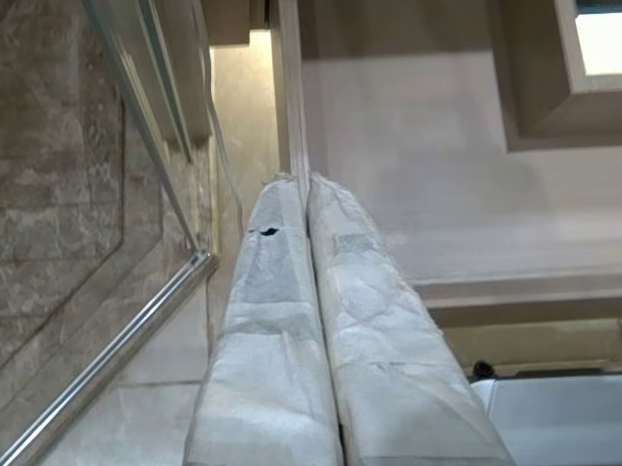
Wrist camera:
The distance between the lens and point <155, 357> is 0.862 meters.
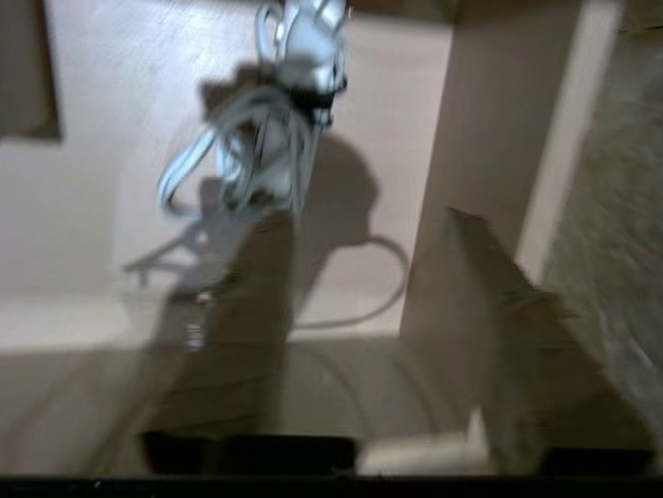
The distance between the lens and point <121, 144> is 0.272 meters.
